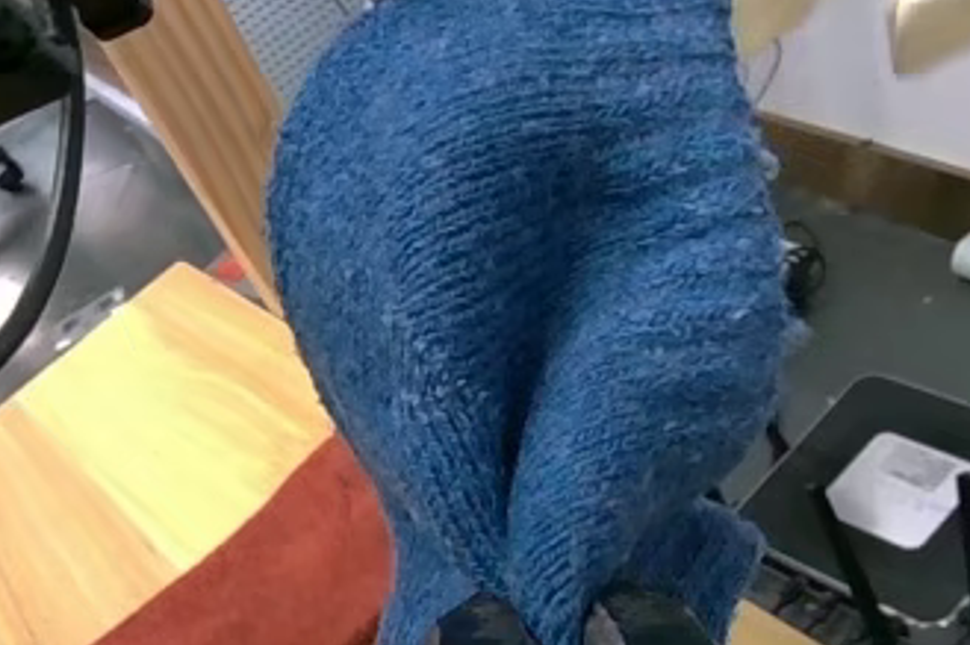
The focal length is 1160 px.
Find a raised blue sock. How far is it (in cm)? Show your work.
Position in the image: (520, 295)
Opposite edges: (331, 414), (775, 385)
Span in pixels = sqrt((775 - 331)**2 + (414 - 385)**2) = 445 px
Real span ~ 4.2 cm
Depth = focal length * real span / span in pixels = 1160 * 4.2 / 445 = 10.9 cm
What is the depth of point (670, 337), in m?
0.098
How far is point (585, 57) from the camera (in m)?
0.104
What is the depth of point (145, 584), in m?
0.408
